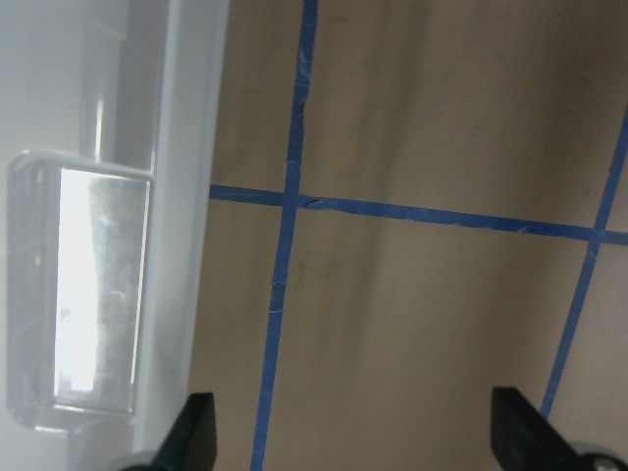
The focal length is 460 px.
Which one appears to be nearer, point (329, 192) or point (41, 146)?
point (41, 146)

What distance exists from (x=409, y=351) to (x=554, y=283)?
127mm

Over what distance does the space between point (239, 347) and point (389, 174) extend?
0.560 ft

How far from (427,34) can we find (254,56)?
114 mm

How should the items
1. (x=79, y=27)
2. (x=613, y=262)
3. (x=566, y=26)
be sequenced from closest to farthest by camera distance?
(x=79, y=27) < (x=566, y=26) < (x=613, y=262)

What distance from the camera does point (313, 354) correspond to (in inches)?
13.96

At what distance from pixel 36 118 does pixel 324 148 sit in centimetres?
17.6

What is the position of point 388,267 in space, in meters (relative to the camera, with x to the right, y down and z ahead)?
(0.054, 0.024, 0.342)

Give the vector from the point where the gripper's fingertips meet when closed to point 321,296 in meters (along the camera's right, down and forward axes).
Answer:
(-0.008, -0.012, 0.182)

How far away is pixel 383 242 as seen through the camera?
33.6 centimetres

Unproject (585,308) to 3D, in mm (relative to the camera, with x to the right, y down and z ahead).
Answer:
(218, 59, 369)

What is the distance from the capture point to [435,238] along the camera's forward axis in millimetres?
340

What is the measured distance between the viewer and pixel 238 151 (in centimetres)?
30.8

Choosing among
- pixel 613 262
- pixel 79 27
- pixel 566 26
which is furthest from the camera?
pixel 613 262

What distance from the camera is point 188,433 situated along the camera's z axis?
12.0cm

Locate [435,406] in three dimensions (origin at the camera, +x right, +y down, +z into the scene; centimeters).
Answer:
(9.9, 14.2, 37.9)

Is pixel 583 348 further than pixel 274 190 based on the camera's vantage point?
Yes

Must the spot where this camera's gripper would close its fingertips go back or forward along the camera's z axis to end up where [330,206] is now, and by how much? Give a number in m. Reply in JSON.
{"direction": "forward", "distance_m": 0.165}

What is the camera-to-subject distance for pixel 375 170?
321mm

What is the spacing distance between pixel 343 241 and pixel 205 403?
8.21 inches

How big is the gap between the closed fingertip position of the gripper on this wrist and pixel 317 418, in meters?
0.23

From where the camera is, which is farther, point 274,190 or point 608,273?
point 608,273

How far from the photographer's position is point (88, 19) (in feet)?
0.87

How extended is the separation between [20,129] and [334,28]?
0.20 metres

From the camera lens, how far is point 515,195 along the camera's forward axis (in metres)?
0.34

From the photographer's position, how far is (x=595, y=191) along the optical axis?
0.34m

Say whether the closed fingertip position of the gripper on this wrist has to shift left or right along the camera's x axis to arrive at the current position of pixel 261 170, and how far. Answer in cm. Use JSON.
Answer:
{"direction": "left", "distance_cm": 4.9}
